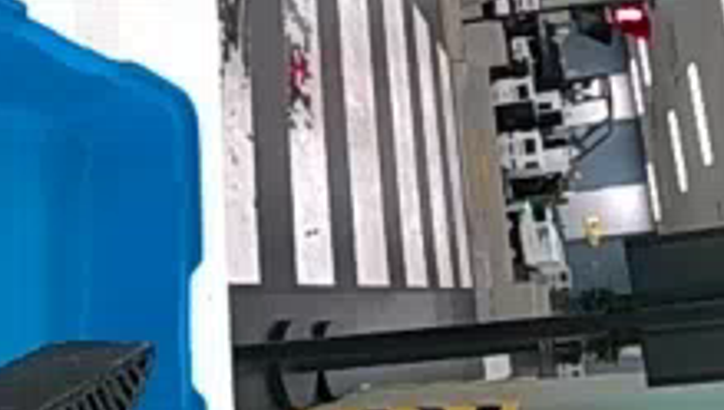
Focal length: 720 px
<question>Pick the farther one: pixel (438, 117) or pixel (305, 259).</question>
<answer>Pixel (438, 117) is farther.</answer>
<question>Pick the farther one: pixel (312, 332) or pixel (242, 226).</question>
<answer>Pixel (312, 332) is farther.</answer>
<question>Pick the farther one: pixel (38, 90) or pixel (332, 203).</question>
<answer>Pixel (332, 203) is farther.</answer>
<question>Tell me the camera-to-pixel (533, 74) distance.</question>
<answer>I'd say 8.69 metres.</answer>
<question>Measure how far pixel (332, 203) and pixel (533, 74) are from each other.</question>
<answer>It's about 6.10 metres.</answer>
